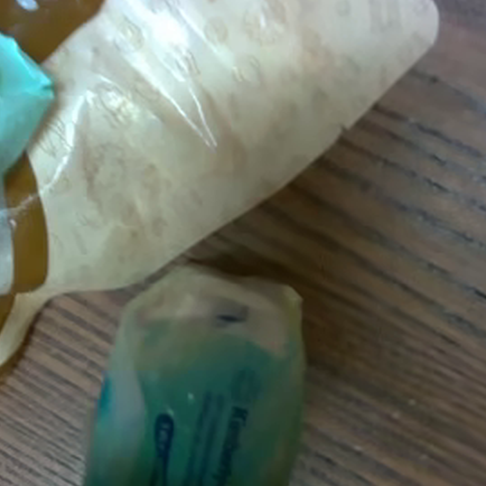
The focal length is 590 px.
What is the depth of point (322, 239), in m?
0.119
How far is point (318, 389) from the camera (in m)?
0.125
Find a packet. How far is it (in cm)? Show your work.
Position in the image: (199, 401)
Opposite edges: (90, 449), (286, 485)
Size in the image = √((286 − 90)² + (485 − 449)²) = 199 px
True size ≈ 2.7 cm
Depth = focal length × true size / size in the image = 590 × 2.7 / 199 = 8.0 cm
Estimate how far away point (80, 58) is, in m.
0.101
